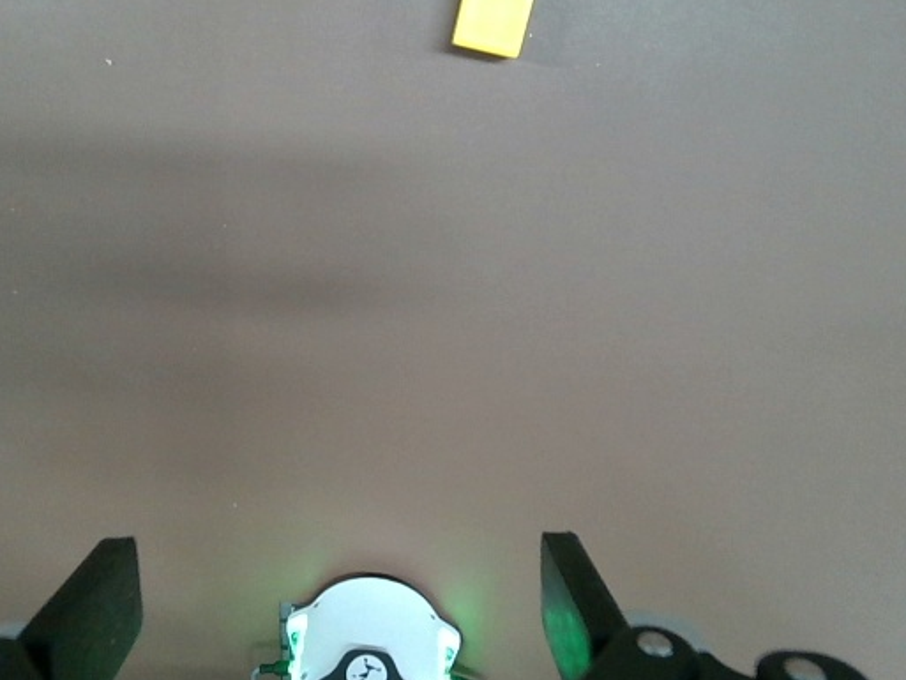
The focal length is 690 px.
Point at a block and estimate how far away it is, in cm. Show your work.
Pixel: (493, 18)
Opposite edges: (459, 7), (526, 24)
Span in the image = sqrt((526 - 459)^2 + (24 - 7)^2) = 69 px
Actual span ≈ 5.0 cm
Depth = focal length * actual span / span in the image = 690 * 5.0 / 69 = 50.0 cm
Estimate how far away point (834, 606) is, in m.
0.703
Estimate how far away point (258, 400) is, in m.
0.670
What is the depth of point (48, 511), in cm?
73.4
